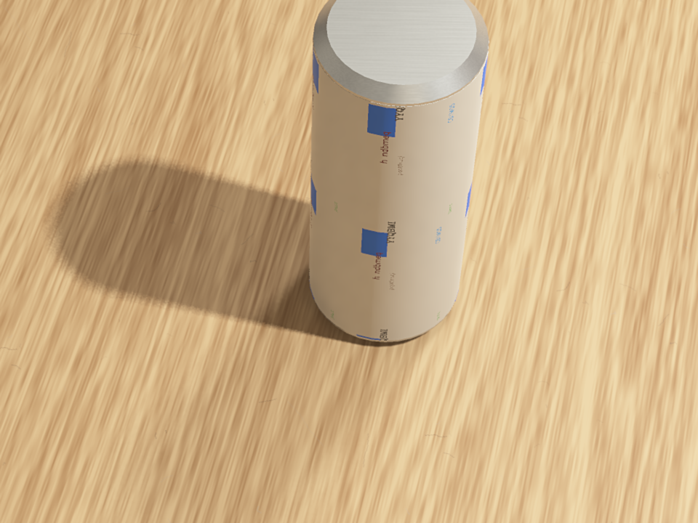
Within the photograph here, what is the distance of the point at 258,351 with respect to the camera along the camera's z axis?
26.30 inches

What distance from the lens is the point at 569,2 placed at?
0.77 metres

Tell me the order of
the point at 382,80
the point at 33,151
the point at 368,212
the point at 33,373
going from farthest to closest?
the point at 33,151
the point at 33,373
the point at 368,212
the point at 382,80

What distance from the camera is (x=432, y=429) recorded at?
0.65m

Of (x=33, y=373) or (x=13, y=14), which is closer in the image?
(x=33, y=373)

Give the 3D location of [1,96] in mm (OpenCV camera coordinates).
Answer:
(-132, -63, 733)

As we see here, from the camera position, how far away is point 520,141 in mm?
727

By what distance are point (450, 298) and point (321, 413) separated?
6.0 centimetres

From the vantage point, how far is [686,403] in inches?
25.97

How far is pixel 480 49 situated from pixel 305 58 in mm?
182

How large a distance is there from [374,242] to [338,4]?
3.24 inches

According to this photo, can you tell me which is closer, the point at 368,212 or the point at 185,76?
the point at 368,212

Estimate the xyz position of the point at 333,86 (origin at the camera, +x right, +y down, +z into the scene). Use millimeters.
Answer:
(-5, -52, 572)

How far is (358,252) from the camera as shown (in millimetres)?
628

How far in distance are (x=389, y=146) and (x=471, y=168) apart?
0.147 ft

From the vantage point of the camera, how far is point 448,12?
0.58 metres

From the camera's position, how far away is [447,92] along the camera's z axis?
567 mm
